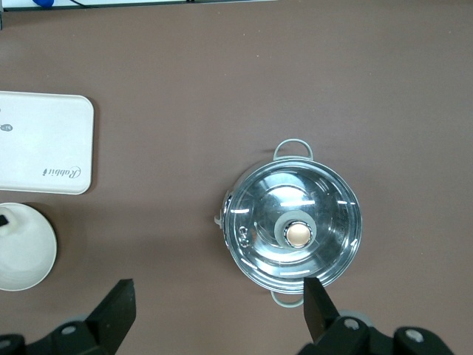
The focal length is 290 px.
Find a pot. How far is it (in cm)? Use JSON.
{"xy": [294, 231], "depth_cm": 46.7}
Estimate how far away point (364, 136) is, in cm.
62.8
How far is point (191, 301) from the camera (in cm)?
65.1
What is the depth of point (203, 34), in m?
0.627
